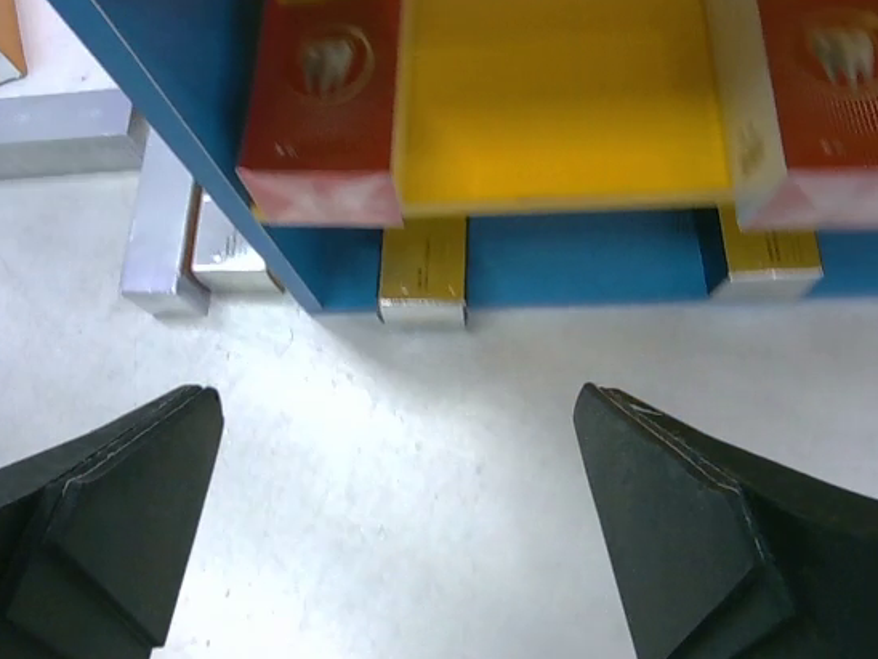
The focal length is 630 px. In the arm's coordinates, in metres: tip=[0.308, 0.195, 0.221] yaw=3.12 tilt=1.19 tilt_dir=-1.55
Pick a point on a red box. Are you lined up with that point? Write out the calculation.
Red box: pixel (318, 156)
Spot straight below the gripper: (436, 466)
Error right in the image: about -0.030 m
Error up in the image: about 0.092 m
Image right, in the arm's axes = (cos(yaw), sin(yaw)) = (cos(3.12), sin(3.12)) = (-1.000, 0.022)
Image up, in the arm's axes = (-sin(yaw), cos(yaw)) = (-0.022, -1.000)
Move = error right * image right + error up * image up = -0.030 * (-1.000, 0.022) + 0.092 * (-0.022, -1.000) = (0.028, -0.093) m
Goal = tip + move = (0.308, 0.195) + (0.028, -0.093) = (0.336, 0.102) m
Distance to move = sqrt(0.028^2 + (-0.093)^2) = 0.097 m
Lined up (within 0.02 m)? 0.097 >= 0.02, so no
